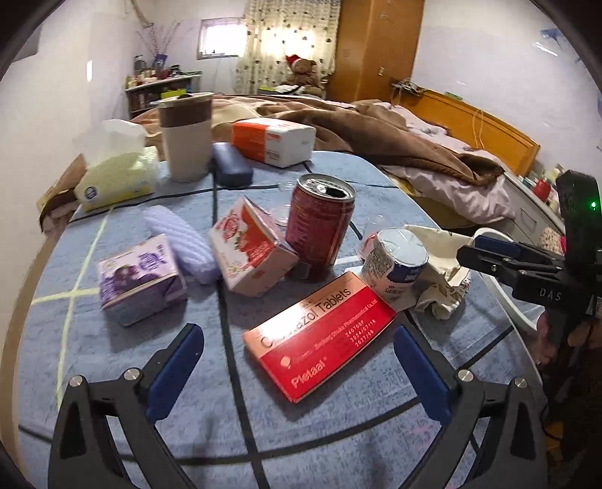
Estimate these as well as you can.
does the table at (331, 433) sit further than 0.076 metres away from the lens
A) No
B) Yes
B

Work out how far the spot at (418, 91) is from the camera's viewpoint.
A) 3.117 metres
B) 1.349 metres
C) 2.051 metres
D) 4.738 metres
B

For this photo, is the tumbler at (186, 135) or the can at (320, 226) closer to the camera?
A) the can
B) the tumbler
A

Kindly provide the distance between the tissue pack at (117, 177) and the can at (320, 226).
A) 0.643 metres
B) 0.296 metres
B

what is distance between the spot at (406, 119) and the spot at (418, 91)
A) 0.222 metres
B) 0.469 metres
B

